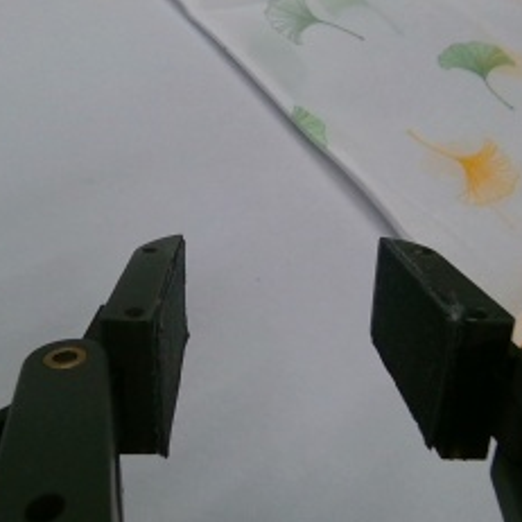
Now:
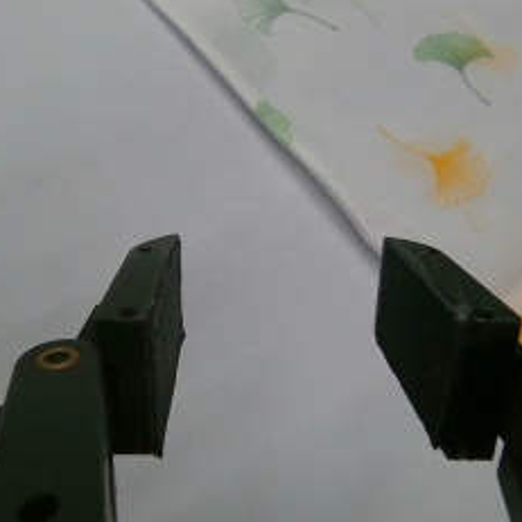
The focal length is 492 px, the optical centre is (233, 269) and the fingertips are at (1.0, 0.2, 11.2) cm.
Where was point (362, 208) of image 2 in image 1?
[398, 207]
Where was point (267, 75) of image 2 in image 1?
[300, 81]
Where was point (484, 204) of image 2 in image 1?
[515, 203]
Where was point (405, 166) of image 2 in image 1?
[436, 167]
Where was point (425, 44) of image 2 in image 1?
[449, 52]
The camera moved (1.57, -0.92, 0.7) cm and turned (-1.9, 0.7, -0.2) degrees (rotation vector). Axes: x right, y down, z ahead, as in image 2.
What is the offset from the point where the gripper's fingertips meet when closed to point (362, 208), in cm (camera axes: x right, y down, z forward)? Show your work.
Same point in image 1: (398, 207)
Lens distortion: small
With the camera's turn undone = (398, 207) rotated by (1.9, -0.7, 0.2) degrees = (392, 191)
Parallax in x = 392 − 362 = 30 px
Pixels from centre = 392 − 233 = 159 px
Depth = (focal length × move right − pixels from centre × move ahead) ÷ parallax = (492 × 1.57 − 159 × 0.7) ÷ 30 = (772.44 − 111.3) ÷ 30 = 661.14 ÷ 30 = 22.0 cm
Right of the camera = (x − centre x) × depth ÷ focal length = (362 − 233) × 22.0 ÷ 492 = 5.8 cm
Down from the camera = (y − centre y) × depth ÷ focal length = (208 − 269) × 22.0 ÷ 492 = -2.7 cm
From the fingertips = (right, down, depth) − fingertips = (5.8, -2.7, 22.0) − (1.0, 0.2, 11.2) = (4.8, -2.9, 10.8) cm
Is that point where the fingertips would close? no
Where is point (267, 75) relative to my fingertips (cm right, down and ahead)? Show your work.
Same point in image 1: (300, 81)
Lens distortion: small
With the camera's turn undone = (300, 81) rotated by (1.9, -0.7, 0.2) degrees = (295, 63)
Parallax in x = 295 − 267 = 28 px
Pixels from centre = 295 − 233 = 62 px
Depth = (focal length × move right − pixels from centre × move ahead) ÷ parallax = (492 × 1.57 − 62 × 0.7) ÷ 28 = (772.44 − 43.4) ÷ 28 = 729.04 ÷ 28 = 26.0 cm
Right of the camera = (x − centre x) × depth ÷ focal length = (267 − 233) × 26.0 ÷ 492 = 1.8 cm
Down from the camera = (y − centre y) × depth ÷ focal length = (75 − 269) × 26.0 ÷ 492 = -10.3 cm
From the fingertips = (right, down, depth) − fingertips = (1.8, -10.3, 26.0) − (1.0, 0.2, 11.2) = (0.8, -10.5, 14.8) cm
Is that point where the fingertips would close? no
